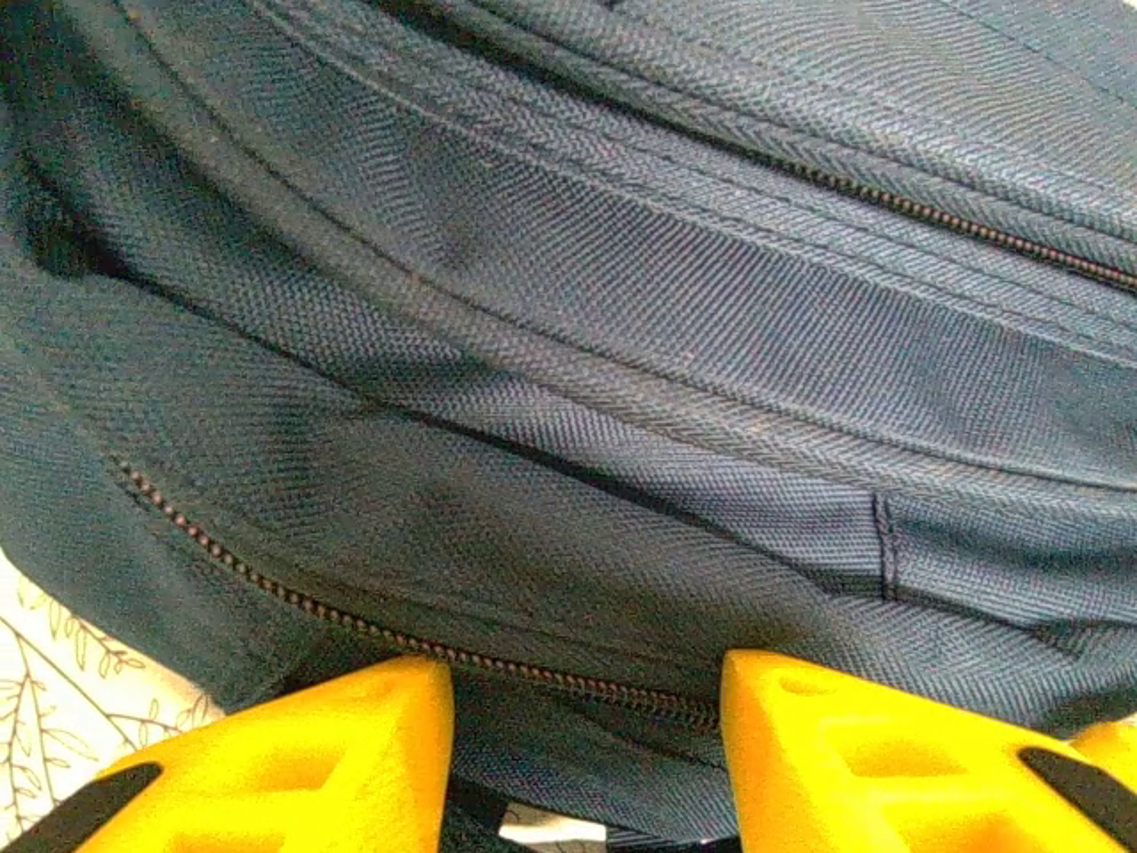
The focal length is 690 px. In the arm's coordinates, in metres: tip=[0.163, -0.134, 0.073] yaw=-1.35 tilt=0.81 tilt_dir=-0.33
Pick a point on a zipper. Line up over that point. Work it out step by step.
Zipper: pixel (697, 715)
Where the gripper would land: (588, 680)
Gap right in the picture ≈ 0.015 m
Gap up in the picture ≈ -0.005 m
Picture right, in the arm's axes = (cos(yaw), sin(yaw)) = (cos(-1.35), sin(-1.35)) = (0.219, -0.976)
Picture up, in the arm's axes = (-sin(yaw), cos(yaw)) = (0.976, 0.219)
Move = gap right · picture right + gap up · picture up = 0.015 · (0.219, -0.976) + (-0.005) · (0.976, 0.219) = (-0.002, -0.016) m
Target = tip + move = (0.163, -0.134) + (-0.002, -0.016) = (0.161, -0.150) m
Length of the move = √((-0.002)² + (-0.016)²) = 0.016 m
Lined up before moving (within 0.02 m)? 0.016 < 0.02, so yes
